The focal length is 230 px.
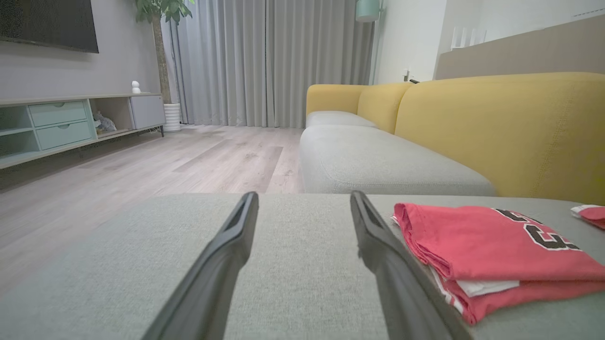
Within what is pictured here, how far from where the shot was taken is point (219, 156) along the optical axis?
6.679 feet

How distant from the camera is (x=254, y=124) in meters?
3.75

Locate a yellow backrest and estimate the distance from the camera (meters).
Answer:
(496,127), 0.762 meters

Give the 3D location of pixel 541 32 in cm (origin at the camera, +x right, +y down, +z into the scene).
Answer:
(100.3, -61.9, 89.4)

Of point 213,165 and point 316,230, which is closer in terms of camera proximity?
point 316,230

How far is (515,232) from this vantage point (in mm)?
276

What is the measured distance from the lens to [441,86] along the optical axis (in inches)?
45.58

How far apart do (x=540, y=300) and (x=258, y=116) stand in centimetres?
379.2

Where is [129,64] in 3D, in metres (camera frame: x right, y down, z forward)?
(-1.947, -1.299, 2.511)

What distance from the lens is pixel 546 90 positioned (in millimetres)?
613

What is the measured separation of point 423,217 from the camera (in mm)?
304

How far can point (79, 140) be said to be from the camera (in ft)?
5.40

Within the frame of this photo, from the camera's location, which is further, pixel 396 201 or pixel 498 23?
pixel 498 23

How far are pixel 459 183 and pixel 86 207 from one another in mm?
1624

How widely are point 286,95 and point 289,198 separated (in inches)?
134.84

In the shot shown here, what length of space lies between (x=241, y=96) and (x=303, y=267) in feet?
12.32

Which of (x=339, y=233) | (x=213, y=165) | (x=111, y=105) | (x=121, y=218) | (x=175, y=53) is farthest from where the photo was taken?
(x=175, y=53)

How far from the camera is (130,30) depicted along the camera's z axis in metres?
2.50
